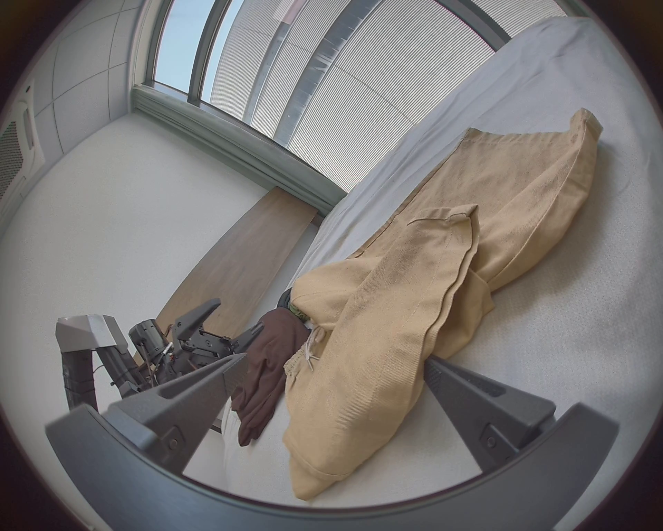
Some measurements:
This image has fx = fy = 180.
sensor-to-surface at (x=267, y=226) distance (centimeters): 110.9
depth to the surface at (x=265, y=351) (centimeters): 37.0
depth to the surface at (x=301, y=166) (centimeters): 113.0
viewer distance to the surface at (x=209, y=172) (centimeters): 112.2
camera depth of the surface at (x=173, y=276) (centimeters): 75.9
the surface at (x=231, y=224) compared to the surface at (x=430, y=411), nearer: surface at (x=430, y=411)
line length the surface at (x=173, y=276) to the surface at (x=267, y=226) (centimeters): 63.2
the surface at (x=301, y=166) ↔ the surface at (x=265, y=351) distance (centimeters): 115.9
